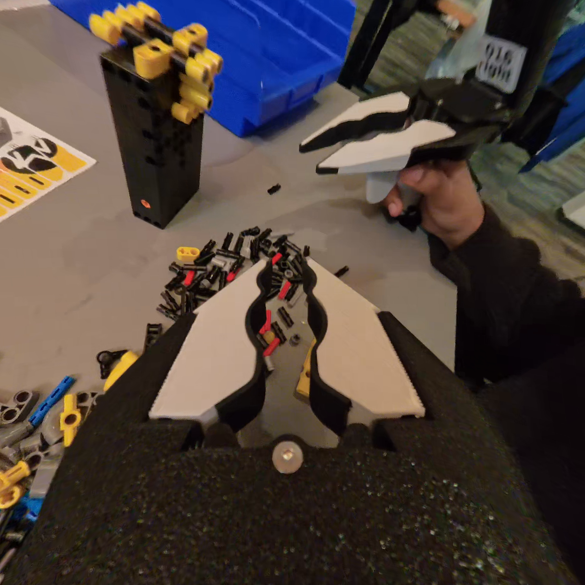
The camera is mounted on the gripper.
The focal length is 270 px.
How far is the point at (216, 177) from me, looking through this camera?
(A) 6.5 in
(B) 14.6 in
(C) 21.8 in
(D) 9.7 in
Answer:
D
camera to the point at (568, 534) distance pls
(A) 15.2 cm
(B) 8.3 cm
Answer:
A
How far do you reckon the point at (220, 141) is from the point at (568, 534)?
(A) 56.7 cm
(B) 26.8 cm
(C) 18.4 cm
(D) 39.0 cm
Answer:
D
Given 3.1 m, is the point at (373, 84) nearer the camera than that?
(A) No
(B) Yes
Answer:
B
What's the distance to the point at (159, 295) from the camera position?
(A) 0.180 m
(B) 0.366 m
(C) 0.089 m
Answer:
A
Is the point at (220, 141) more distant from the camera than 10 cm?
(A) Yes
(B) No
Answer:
A
